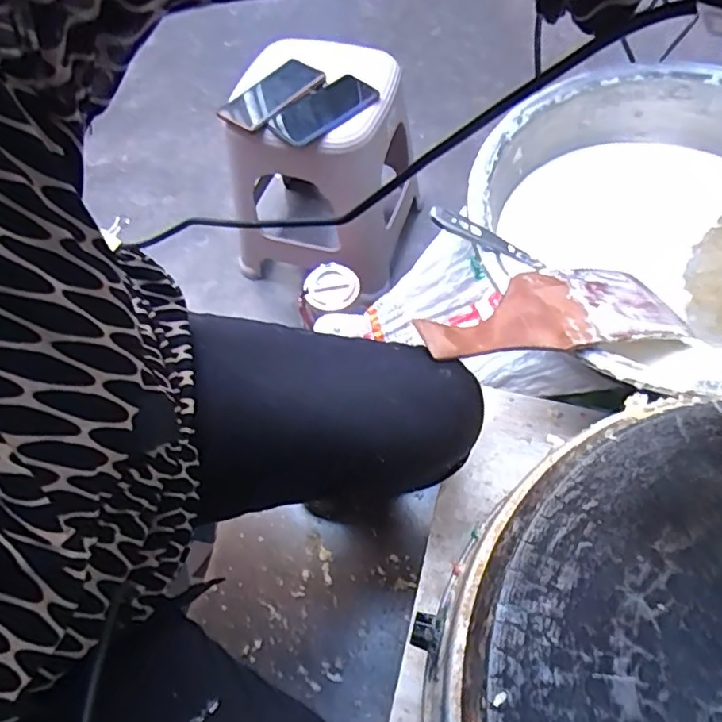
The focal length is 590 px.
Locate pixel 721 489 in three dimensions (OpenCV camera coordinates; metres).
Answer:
(0.274, 0.097, 0.446)

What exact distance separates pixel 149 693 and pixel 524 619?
26.0 centimetres

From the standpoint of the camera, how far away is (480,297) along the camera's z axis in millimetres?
821

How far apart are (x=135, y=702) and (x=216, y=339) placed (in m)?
0.279

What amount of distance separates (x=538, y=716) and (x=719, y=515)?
0.197m

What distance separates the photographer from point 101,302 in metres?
0.271

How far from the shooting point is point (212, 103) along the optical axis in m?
1.477

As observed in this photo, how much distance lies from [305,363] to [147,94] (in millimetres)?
1327

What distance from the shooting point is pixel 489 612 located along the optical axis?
423mm

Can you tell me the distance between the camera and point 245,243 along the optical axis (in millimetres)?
1112

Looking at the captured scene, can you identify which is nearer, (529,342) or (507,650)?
(507,650)

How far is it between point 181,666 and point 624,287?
554 mm

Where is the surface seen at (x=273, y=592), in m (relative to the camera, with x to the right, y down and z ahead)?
(-0.126, 0.334, 0.847)

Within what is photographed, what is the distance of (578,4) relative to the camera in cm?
19.5

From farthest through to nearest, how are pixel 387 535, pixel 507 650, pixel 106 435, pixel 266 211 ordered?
1. pixel 266 211
2. pixel 387 535
3. pixel 507 650
4. pixel 106 435

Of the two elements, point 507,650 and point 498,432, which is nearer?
point 507,650

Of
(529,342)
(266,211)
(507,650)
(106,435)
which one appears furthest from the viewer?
(266,211)

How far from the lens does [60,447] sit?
0.260 metres

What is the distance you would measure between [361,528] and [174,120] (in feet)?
3.658

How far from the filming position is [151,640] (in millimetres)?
421

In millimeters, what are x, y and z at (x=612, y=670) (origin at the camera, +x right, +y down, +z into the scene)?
(166, 204, 388)

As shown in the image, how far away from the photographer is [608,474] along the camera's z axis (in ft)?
1.524
